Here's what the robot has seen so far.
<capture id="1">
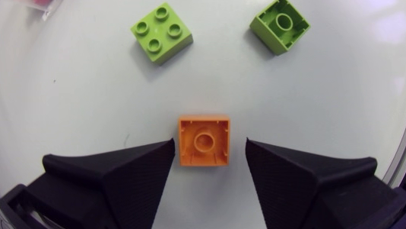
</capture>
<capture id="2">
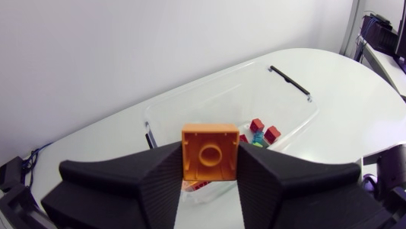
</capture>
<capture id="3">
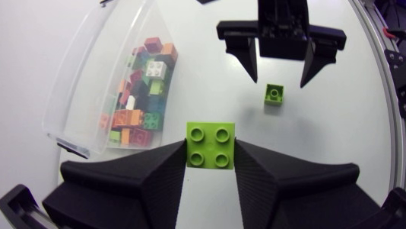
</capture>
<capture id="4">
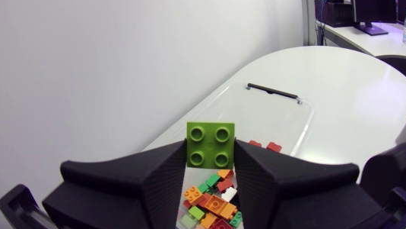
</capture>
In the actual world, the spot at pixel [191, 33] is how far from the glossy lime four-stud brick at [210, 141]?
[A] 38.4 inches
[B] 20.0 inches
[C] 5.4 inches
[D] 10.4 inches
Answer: [B]
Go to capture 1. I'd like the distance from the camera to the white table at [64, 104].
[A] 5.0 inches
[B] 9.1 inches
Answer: [A]
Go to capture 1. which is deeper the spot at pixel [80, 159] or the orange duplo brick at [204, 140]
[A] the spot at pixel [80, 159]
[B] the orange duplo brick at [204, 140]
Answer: [B]
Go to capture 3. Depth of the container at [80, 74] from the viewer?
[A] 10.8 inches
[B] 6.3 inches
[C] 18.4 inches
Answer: [A]
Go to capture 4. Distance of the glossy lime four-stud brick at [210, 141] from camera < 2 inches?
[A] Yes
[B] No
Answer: [B]
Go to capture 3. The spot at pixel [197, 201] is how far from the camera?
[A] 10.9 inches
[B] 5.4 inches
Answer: [A]
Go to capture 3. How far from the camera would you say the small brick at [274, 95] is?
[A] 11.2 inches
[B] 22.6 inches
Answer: [A]
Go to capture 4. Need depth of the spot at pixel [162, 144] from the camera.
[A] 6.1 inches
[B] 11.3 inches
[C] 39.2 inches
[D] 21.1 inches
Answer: [D]
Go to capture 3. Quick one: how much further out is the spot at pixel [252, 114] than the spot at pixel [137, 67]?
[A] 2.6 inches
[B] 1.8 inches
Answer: [A]
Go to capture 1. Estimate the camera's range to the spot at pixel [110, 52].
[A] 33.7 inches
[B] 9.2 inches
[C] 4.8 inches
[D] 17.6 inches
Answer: [C]
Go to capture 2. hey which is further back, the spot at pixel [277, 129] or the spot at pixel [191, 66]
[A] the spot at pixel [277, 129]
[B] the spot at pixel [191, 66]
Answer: [B]
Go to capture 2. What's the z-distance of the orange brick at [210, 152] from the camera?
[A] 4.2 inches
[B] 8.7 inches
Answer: [A]
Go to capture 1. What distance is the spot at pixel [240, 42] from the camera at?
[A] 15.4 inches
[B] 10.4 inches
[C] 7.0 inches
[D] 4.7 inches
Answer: [D]
